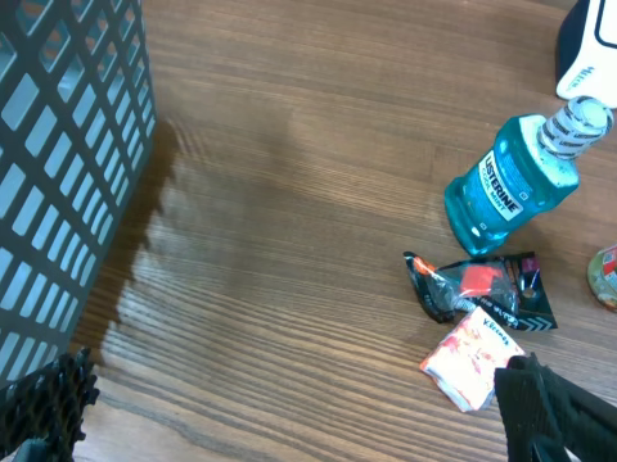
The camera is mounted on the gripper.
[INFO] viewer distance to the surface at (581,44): 47.4 cm
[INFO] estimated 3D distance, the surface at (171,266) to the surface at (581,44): 50.4 cm
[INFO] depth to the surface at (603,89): 49.5 cm
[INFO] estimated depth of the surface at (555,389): 7.7 cm
